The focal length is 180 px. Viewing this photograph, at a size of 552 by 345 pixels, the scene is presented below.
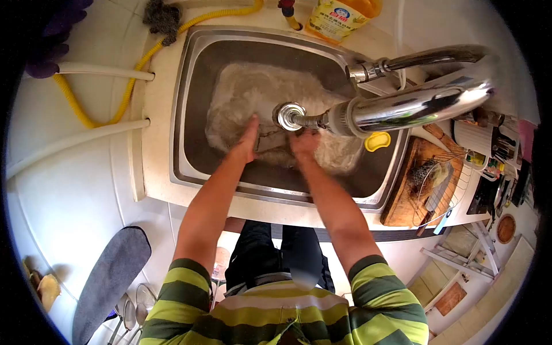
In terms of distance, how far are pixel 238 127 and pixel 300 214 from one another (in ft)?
1.17

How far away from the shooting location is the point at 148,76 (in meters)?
0.33

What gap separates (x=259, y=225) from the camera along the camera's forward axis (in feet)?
2.29

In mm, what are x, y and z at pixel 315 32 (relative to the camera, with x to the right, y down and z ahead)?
(92, -326, 320)

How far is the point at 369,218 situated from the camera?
0.51 m

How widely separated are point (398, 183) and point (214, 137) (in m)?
0.63

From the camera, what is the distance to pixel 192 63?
0.35 metres

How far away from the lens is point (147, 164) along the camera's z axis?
419mm

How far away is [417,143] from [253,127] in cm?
49.1

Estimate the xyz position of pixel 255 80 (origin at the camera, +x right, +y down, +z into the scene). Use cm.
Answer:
(-7.2, -29.8, 53.4)

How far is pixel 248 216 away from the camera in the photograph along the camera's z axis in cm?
50.7

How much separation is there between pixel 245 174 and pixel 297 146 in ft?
0.66

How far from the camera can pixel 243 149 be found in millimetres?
443

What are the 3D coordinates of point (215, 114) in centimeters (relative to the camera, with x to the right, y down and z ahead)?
(-21.2, -18.6, 55.8)

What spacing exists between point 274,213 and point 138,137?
0.46 meters

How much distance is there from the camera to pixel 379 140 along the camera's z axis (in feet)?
0.42

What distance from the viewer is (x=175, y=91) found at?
1.155ft

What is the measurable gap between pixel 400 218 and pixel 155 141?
81.3 cm
